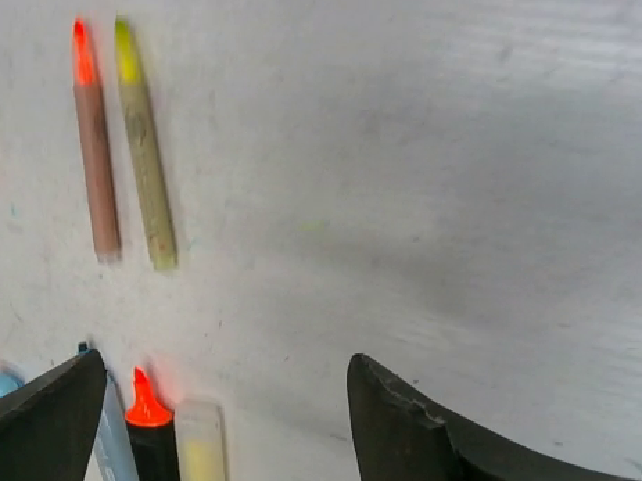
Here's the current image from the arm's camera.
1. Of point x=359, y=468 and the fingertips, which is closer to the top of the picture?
The fingertips are nearer the top of the picture than point x=359, y=468.
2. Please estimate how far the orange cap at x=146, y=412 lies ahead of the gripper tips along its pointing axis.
Looks like 48 mm.
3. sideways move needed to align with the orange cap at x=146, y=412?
Probably 44 mm left.
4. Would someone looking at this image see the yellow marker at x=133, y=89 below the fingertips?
No.
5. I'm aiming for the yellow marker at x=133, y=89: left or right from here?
Pretty sure it's left.
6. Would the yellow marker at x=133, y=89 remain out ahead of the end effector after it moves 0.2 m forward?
no
